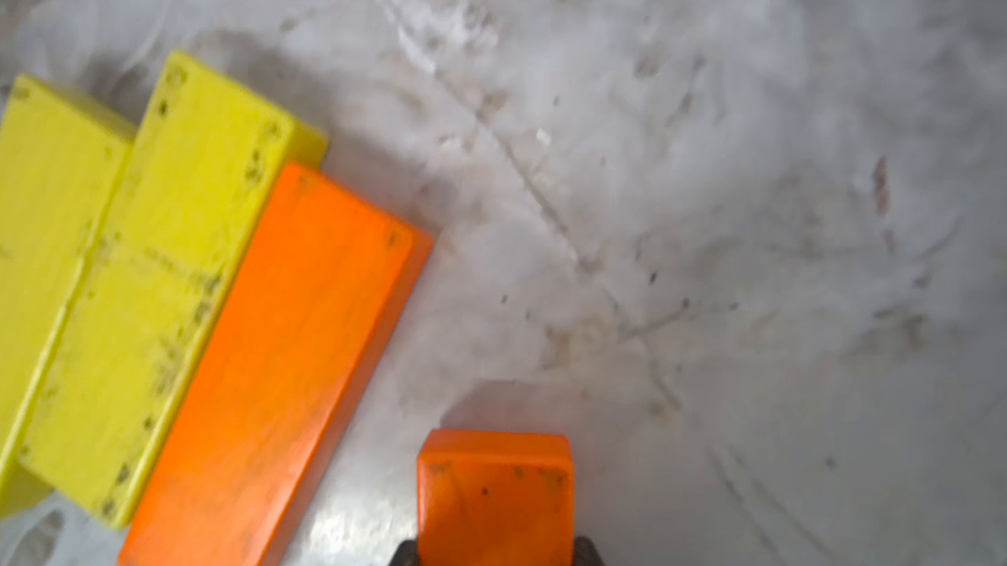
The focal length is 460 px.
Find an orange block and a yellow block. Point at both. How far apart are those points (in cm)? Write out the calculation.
Orange block: at (335, 259), depth: about 8.6 cm
Yellow block: at (216, 139), depth: about 8.8 cm
Gap in the image plane: about 3.2 cm
Depth gap = 8.8 - 8.6 = 0.2 cm
Straight-line distance = sqrt(gap in the image plane^2 + depth gap^2) = sqrt(3.2^2 + 0.2^2) = 3.2 cm
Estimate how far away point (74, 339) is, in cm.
9.7
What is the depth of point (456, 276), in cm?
9.7
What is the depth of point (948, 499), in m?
0.086
